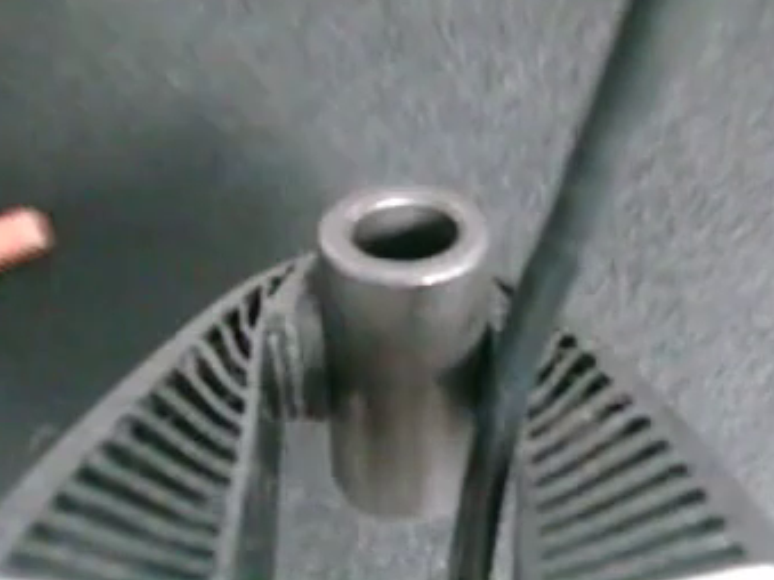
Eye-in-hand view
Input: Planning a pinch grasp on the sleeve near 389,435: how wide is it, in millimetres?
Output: 18 millimetres, roughly.
